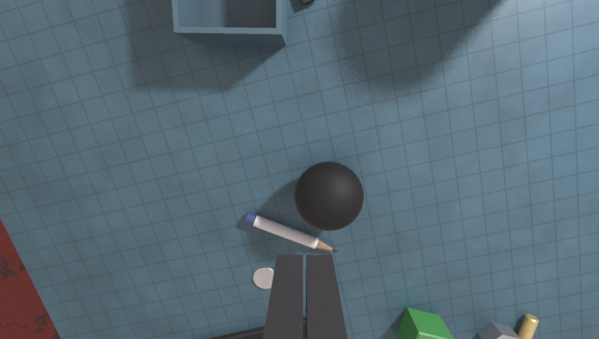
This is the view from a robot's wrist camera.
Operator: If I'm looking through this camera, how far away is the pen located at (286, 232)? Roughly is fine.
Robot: 27 centimeters
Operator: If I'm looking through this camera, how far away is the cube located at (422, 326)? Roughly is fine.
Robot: 27 centimeters
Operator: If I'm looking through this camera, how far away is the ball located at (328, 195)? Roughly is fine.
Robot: 22 centimeters
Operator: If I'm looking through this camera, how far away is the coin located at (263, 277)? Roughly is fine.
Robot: 29 centimeters
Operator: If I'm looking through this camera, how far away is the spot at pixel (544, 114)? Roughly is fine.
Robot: 25 centimeters
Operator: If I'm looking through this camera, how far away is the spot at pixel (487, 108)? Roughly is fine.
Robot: 25 centimeters
